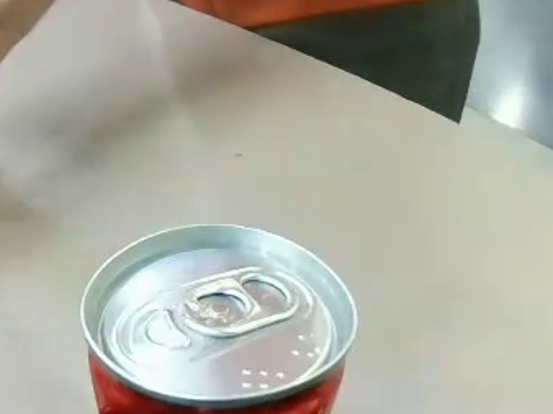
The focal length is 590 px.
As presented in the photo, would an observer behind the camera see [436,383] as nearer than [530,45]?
Yes

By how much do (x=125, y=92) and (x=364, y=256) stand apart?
0.20 meters

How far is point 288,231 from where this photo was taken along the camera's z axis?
0.28 metres

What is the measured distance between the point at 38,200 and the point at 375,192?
18.5 cm

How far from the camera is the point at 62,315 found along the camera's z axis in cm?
26.0

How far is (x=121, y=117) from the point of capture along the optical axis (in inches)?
14.20

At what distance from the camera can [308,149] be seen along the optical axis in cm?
31.8

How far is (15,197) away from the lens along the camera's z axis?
12.61 inches

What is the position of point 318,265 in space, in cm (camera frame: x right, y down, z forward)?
(0.9, 1.3, 12.6)

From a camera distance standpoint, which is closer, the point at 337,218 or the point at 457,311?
the point at 457,311

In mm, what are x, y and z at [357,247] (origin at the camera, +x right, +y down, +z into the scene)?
(37, 18, 270)

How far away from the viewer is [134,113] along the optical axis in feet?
1.18

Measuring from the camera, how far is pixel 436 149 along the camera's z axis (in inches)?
12.16

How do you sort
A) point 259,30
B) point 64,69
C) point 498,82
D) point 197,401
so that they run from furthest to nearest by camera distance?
point 498,82
point 259,30
point 64,69
point 197,401

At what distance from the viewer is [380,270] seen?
26.0 cm

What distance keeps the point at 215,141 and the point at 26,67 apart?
0.20 metres

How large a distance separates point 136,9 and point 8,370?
1.067 feet

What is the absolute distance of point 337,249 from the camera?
0.27 m

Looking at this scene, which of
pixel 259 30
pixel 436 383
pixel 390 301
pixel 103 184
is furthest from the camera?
pixel 259 30

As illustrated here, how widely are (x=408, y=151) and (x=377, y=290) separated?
91mm

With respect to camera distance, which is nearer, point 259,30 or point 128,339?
point 128,339

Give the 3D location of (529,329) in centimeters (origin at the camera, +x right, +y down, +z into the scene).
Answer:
(10.7, 5.0, 23.1)

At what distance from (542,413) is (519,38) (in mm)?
1993
